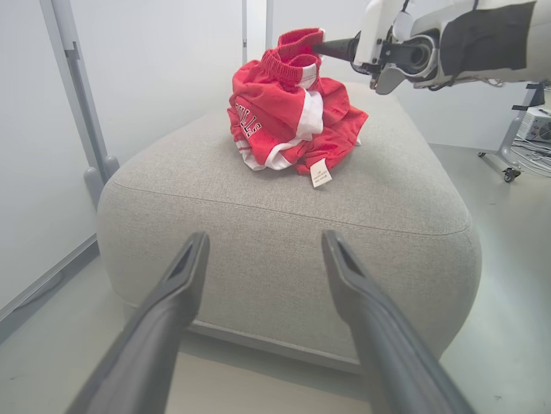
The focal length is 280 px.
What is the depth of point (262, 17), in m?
1.318
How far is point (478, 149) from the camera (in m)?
1.355
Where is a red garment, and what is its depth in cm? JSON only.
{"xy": [297, 121], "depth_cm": 35.0}
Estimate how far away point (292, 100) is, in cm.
34.5
